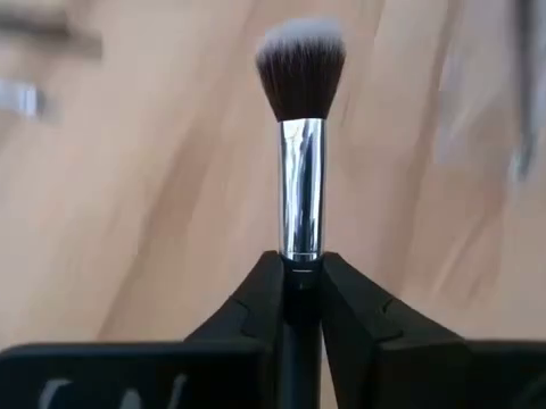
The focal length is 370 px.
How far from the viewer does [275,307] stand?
0.231 feet

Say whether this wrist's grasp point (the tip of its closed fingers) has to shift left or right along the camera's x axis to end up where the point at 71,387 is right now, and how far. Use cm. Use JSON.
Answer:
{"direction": "left", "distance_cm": 2.9}

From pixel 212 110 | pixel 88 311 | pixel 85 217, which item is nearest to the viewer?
pixel 88 311

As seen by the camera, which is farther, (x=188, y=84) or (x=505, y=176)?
(x=188, y=84)

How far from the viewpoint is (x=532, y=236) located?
0.202 meters

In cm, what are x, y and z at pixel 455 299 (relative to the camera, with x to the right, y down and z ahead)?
(9.4, 4.9, 18.9)

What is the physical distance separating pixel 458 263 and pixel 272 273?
149 millimetres

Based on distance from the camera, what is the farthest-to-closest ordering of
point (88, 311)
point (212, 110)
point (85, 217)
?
point (212, 110), point (85, 217), point (88, 311)

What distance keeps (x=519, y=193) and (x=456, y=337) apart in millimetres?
191

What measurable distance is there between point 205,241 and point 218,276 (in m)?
0.021

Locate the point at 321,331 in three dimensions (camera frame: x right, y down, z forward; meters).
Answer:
(0.013, 0.035, 0.100)

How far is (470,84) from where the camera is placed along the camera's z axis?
0.246 m

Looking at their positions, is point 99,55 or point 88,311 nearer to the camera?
point 88,311

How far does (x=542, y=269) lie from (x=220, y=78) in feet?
0.729

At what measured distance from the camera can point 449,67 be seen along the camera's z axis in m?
0.252

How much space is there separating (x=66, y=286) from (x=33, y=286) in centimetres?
1.8

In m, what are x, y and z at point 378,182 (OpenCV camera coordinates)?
(0.062, -0.013, 0.217)

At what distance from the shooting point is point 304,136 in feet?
0.313

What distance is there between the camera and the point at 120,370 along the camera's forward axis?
35 mm

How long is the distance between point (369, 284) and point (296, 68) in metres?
0.055

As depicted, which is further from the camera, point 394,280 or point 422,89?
point 422,89

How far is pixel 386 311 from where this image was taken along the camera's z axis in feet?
0.229

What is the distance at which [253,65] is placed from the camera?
0.836 feet

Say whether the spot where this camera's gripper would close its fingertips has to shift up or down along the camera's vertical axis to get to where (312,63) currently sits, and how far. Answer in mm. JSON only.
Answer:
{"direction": "up", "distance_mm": 55}

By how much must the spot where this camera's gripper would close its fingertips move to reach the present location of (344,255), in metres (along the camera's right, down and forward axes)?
(0.030, 0.007, 0.090)

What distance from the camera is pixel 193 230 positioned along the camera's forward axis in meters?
0.207

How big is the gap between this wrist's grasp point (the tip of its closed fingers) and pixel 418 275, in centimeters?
11.0
